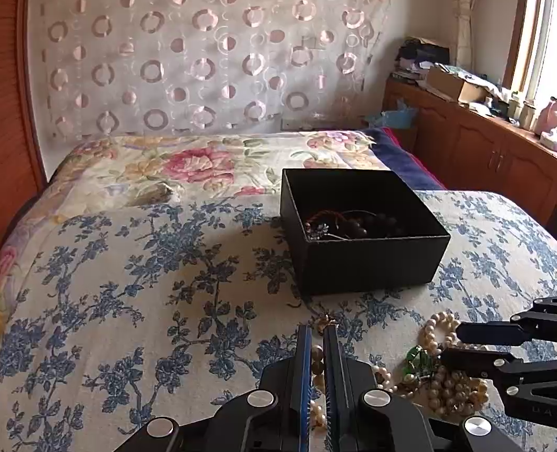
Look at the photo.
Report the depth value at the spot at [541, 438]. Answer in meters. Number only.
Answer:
0.136
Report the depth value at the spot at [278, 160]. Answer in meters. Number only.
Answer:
1.214
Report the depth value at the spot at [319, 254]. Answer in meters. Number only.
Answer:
0.235
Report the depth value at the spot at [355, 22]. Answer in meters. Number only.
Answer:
1.802
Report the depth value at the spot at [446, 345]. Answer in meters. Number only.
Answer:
0.215
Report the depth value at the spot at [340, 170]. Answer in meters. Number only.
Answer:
0.337
